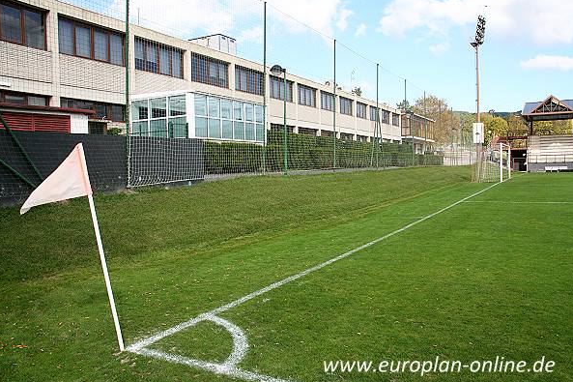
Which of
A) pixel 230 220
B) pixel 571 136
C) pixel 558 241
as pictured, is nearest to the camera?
pixel 558 241

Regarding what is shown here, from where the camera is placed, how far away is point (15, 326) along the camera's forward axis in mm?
4792

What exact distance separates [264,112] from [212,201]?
334 inches

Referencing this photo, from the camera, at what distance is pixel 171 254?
8444mm

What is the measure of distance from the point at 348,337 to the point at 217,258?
4.18 meters

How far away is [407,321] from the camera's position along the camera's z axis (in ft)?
14.6

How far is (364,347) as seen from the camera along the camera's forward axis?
3.88 m

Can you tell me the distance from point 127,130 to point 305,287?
8802 mm

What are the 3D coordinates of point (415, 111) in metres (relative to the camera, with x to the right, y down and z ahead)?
(21.16, -13.05, 75.44)

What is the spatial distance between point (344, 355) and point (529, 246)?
18.7 feet

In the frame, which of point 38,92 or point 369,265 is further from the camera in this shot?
point 38,92

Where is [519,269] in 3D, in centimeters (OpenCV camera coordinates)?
(325, 109, 640)

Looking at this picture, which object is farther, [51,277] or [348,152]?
[348,152]

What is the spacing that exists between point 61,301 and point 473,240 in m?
7.12

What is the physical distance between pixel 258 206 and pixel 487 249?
23.1 ft

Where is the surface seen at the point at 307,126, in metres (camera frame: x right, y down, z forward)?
(2.29, -6.96, 49.24)

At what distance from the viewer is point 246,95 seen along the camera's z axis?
38.8 meters

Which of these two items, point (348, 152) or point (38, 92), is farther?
point (348, 152)

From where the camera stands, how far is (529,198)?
1676 centimetres

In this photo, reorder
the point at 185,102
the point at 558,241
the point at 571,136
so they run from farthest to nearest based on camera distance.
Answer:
1. the point at 571,136
2. the point at 185,102
3. the point at 558,241

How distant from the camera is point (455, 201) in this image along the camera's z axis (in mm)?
16507

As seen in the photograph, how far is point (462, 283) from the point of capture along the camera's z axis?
18.9 feet

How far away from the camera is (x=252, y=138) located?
78.4 ft
